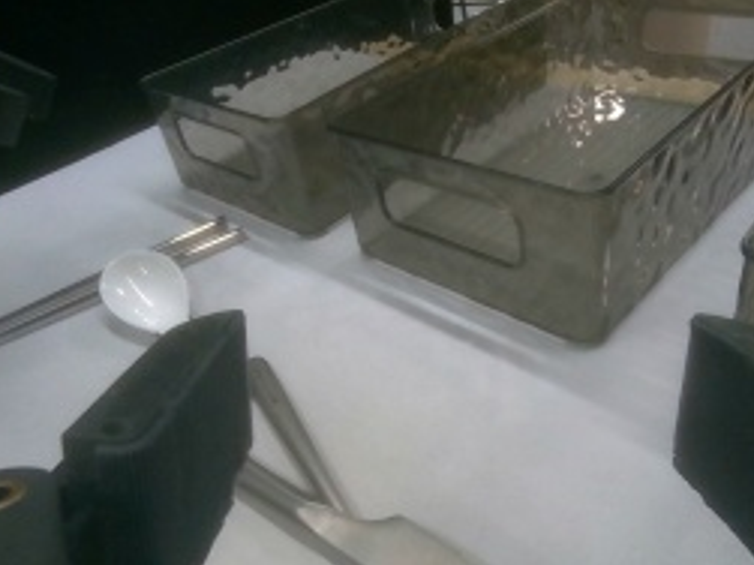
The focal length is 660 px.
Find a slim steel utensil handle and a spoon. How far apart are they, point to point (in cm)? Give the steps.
Slim steel utensil handle: pixel (211, 235), depth ≈ 40.8 cm
Spoon: pixel (142, 277), depth ≈ 35.5 cm
Gap across the image ≈ 3.6 cm
Depth gap = 40.8 - 35.5 = 5.3 cm
Total distance = √(gap across the image² + depth gap²) = √(3.6² + 5.3²) = 6.4 cm
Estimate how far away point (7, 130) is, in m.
0.278
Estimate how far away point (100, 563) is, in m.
0.065
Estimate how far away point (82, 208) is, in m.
0.469
